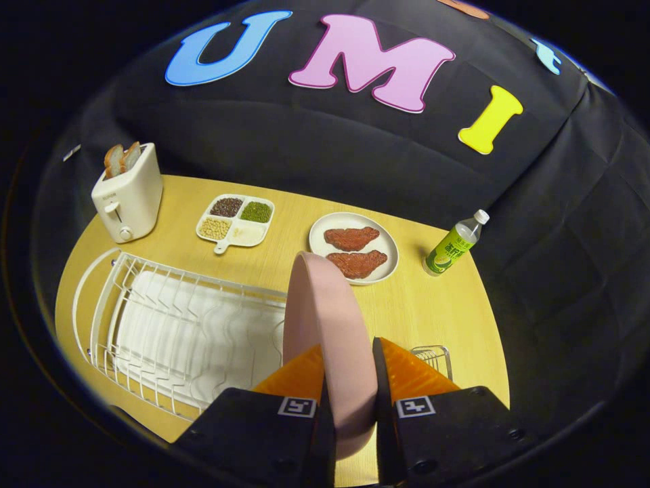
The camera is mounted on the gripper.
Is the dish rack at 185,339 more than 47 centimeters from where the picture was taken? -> No.
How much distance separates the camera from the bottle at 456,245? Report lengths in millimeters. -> It's roughly 407 millimeters from the lens.
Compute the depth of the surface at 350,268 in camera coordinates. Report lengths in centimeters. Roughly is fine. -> Maybe 43 centimeters.
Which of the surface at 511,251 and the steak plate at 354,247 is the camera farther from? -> The surface at 511,251, by depth.
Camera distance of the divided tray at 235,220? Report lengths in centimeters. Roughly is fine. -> Close to 45 centimeters.
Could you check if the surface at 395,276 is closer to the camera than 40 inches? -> Yes.
